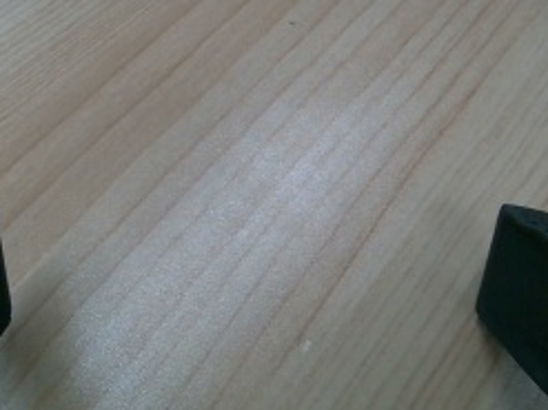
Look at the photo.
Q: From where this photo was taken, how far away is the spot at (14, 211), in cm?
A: About 10 centimetres.
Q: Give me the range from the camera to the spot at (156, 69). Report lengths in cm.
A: Depth: 13 centimetres.
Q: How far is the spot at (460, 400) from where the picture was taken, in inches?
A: It's roughly 4 inches from the lens.
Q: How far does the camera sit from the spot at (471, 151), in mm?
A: About 120 millimetres from the camera.
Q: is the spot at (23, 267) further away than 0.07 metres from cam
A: Yes.
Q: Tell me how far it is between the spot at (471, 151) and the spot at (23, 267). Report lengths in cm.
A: Looks like 11 centimetres.
